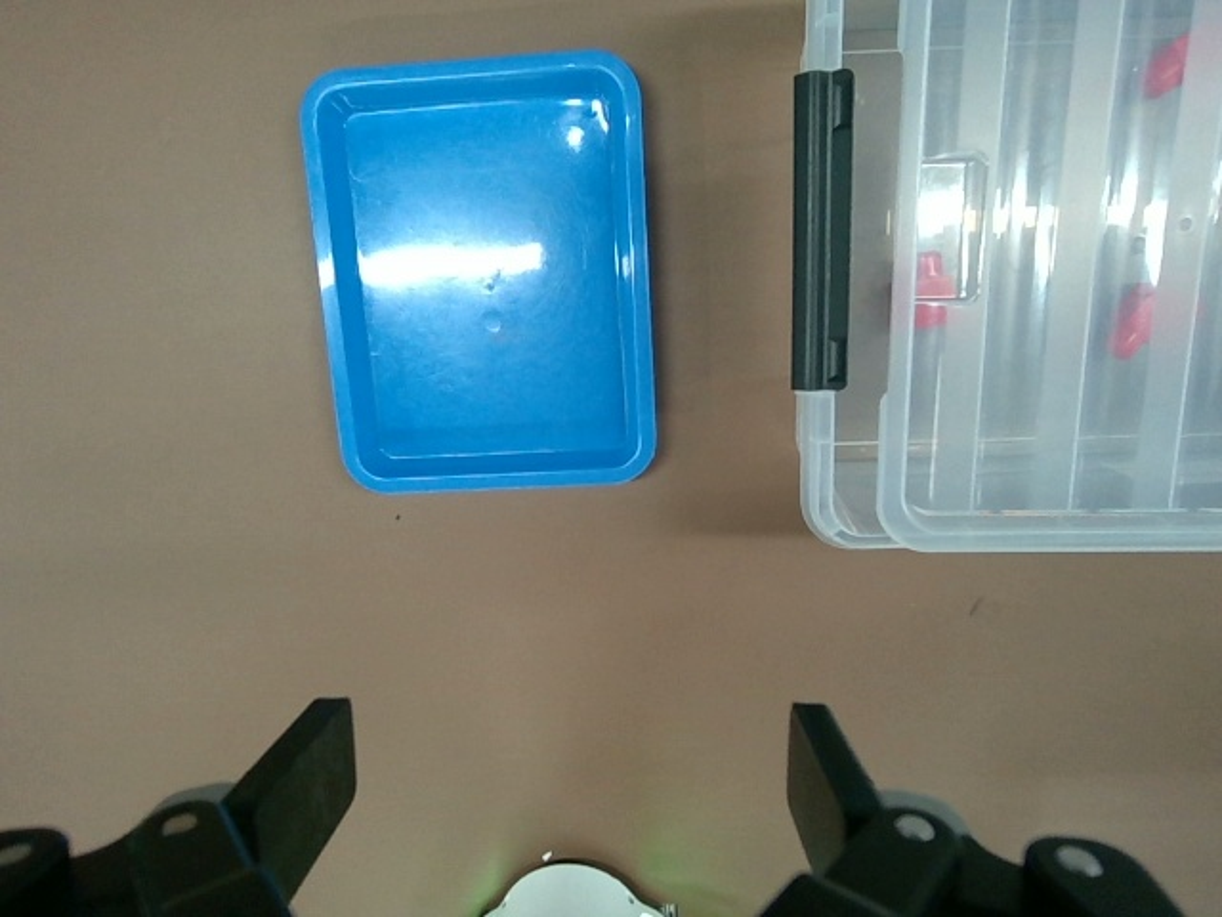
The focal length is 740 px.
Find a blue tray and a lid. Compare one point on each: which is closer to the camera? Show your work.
Blue tray: pixel (478, 186), depth ≈ 59.6 cm
Lid: pixel (1062, 218), depth ≈ 44.3 cm
Compare the depths: 44.3 < 59.6
Answer: lid
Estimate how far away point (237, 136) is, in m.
0.595
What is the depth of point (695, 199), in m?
0.592
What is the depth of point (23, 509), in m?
0.672
